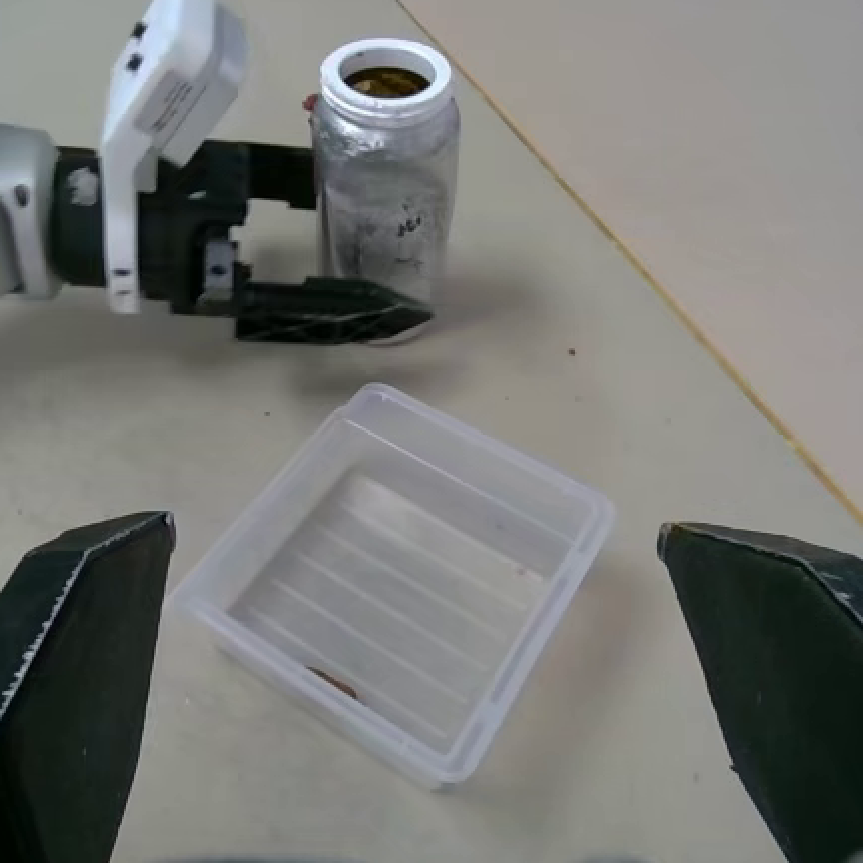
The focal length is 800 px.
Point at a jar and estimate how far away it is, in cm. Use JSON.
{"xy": [389, 157], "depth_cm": 29.2}
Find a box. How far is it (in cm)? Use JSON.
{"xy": [397, 571], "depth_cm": 28.2}
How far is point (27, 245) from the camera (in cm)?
28.8
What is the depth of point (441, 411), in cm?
31.9
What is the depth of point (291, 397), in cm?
32.5
